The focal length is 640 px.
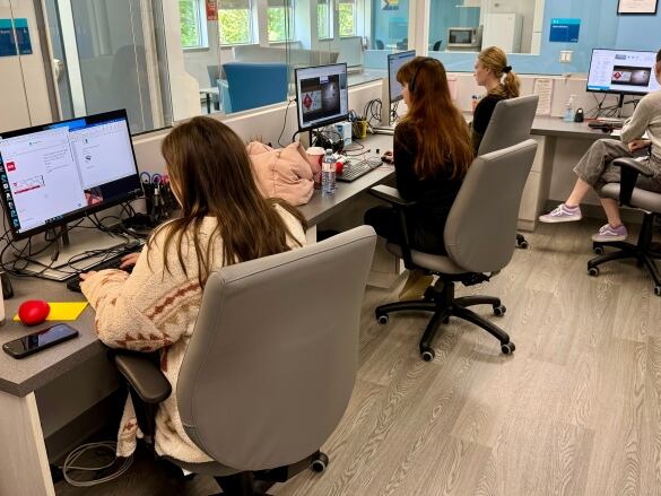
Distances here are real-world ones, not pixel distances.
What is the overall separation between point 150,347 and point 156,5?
8.00ft

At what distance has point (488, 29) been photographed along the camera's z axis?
551 centimetres

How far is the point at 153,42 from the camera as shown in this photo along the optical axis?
348 centimetres

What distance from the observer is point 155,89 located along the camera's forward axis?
3486 millimetres

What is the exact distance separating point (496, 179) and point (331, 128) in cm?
143

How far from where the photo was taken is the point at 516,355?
2.79 metres

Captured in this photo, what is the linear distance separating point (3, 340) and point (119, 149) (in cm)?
83

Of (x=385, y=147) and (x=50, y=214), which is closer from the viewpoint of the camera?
(x=50, y=214)

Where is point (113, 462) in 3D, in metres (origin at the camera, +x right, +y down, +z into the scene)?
(-0.73, 0.73, 2.20)

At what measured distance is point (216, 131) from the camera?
1477 mm

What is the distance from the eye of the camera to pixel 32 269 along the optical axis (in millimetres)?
1940

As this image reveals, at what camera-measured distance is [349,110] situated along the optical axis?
12.5 feet

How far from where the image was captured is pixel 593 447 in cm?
219

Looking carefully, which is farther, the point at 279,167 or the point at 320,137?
the point at 320,137

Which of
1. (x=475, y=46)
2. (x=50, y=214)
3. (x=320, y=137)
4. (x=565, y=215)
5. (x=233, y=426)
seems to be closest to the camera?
(x=233, y=426)

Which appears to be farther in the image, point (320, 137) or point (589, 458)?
point (320, 137)

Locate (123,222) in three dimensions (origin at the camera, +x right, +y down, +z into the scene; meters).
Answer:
(-0.73, -0.09, 2.31)

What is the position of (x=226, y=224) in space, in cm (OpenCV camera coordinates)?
(-23, -5, 142)

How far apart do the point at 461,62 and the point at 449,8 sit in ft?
2.05

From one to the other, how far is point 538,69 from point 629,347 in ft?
8.56

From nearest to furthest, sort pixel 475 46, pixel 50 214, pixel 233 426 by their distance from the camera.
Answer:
pixel 233 426
pixel 50 214
pixel 475 46

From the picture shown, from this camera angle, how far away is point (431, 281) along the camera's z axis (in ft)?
10.7

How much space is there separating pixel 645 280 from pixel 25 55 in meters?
3.26
